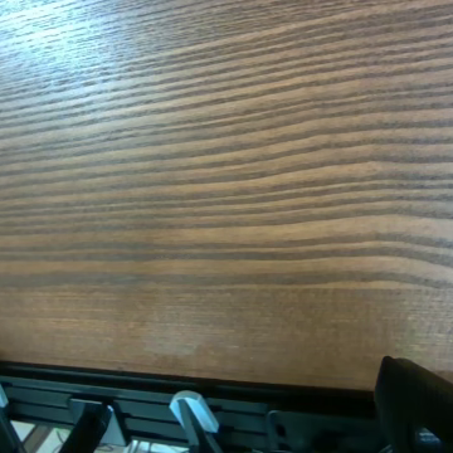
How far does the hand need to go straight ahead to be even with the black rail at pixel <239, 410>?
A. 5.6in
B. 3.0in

A

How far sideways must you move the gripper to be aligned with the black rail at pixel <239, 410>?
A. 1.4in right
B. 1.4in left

A

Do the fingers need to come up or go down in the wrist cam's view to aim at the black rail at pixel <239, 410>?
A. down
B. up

A

